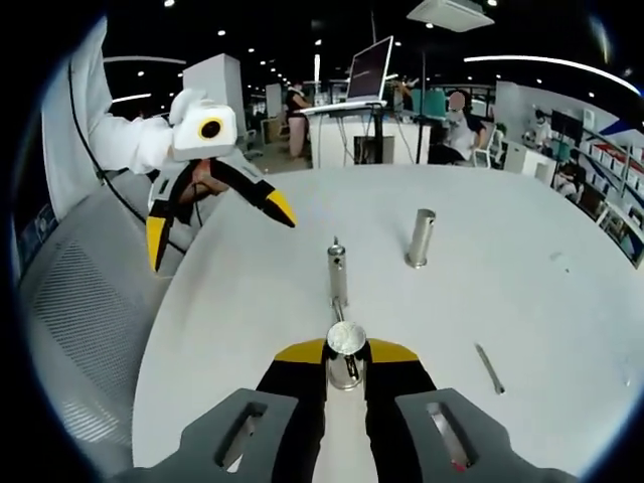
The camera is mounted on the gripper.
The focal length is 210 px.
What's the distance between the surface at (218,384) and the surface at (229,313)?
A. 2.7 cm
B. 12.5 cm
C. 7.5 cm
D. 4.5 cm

C.

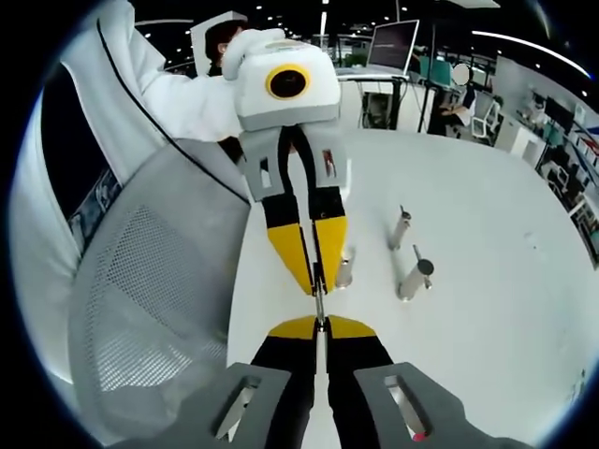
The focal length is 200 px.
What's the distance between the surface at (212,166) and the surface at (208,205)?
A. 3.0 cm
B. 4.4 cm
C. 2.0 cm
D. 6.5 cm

D.

